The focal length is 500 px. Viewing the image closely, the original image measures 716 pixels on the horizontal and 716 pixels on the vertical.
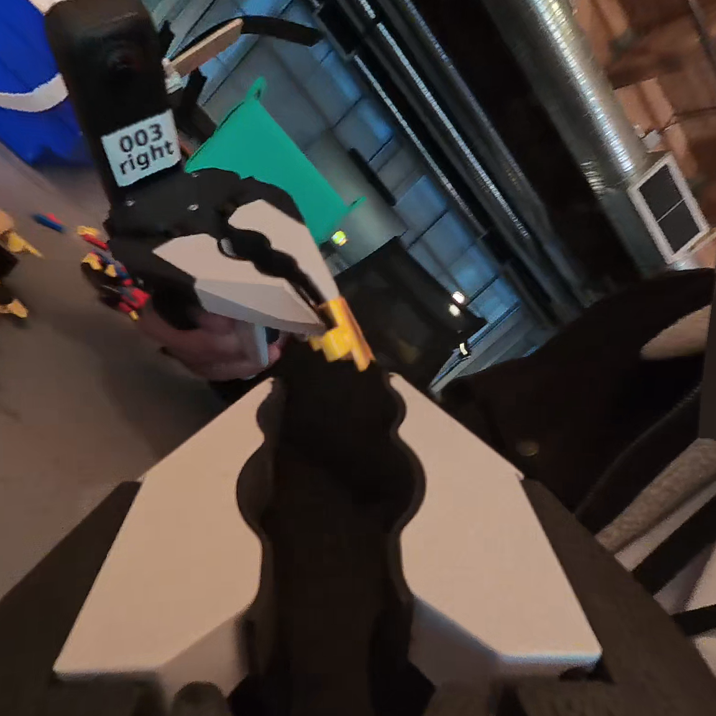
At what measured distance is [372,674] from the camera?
0.750ft

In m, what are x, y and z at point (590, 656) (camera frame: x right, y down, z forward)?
(0.030, 0.039, 0.061)

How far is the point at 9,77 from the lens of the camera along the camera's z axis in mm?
430

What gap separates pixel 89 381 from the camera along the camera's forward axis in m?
0.270

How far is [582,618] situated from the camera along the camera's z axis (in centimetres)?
6.6

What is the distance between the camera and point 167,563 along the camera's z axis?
72mm

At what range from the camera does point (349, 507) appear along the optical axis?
0.387m

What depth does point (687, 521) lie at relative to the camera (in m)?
0.259

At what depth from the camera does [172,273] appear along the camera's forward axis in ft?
0.742

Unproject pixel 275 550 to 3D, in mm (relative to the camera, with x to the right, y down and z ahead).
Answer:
(-44, 103, 250)

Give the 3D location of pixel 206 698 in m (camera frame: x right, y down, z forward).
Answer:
(-0.018, 0.040, 0.053)

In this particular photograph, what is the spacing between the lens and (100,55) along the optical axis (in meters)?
0.235
